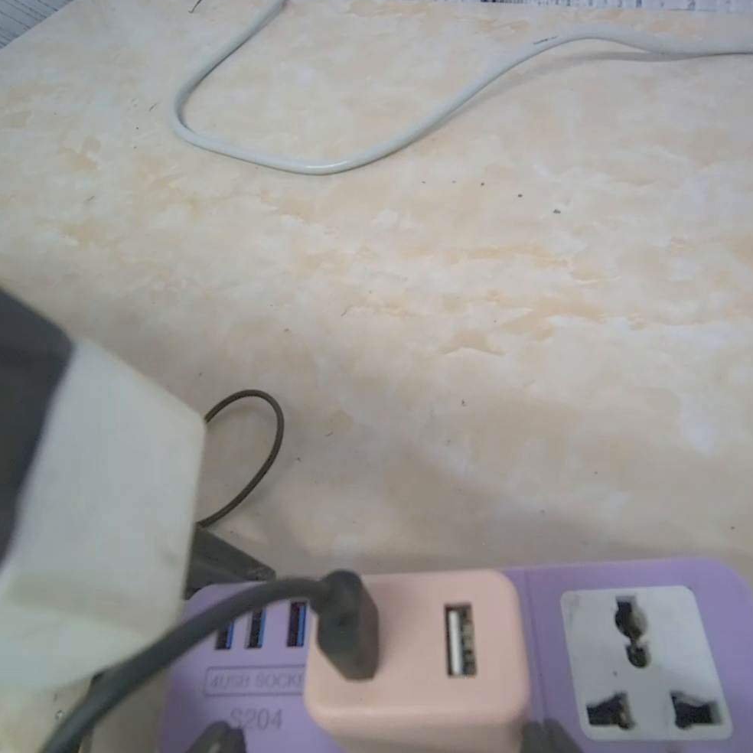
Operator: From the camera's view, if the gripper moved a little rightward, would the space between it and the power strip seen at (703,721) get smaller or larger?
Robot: smaller
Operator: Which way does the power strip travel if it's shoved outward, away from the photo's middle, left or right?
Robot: right
